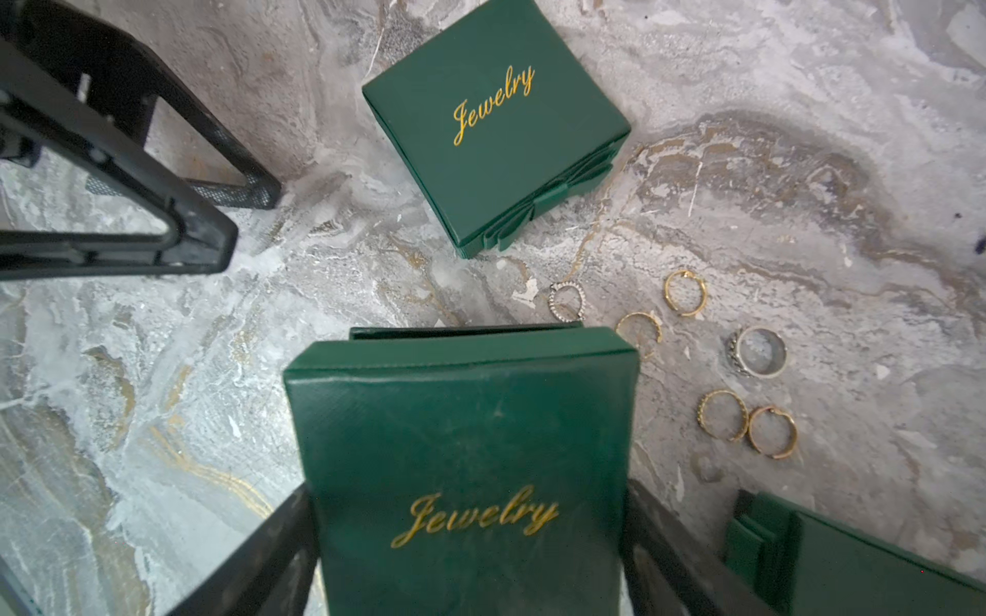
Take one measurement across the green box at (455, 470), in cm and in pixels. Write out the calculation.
Actual span ≈ 7.7 cm
Opposite edges: (303, 470), (627, 470)
Apparent span = 627 − 303 = 324 px
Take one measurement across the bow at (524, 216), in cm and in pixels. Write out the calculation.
Actual span ≈ 7.5 cm
Opposite edges: (466, 257), (615, 155)
Apparent span = √((615 − 466)² + (257 − 155)²) = 181 px
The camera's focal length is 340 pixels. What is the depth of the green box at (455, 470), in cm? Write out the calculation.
Depth = focal length × actual span ÷ apparent span = 340 × 7.7 ÷ 324 = 8.1 cm
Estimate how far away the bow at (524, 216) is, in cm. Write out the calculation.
Depth = focal length × actual span ÷ apparent span = 340 × 7.5 ÷ 181 = 14.1 cm
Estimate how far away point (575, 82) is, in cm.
14.6
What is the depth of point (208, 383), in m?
0.180
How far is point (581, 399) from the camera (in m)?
0.079
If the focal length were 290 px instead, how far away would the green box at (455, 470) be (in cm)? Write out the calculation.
Depth = focal length × actual span ÷ apparent span = 290 × 7.7 ÷ 324 = 6.9 cm
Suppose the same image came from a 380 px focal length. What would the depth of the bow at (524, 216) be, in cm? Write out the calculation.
Depth = focal length × actual span ÷ apparent span = 380 × 7.5 ÷ 181 = 15.7 cm
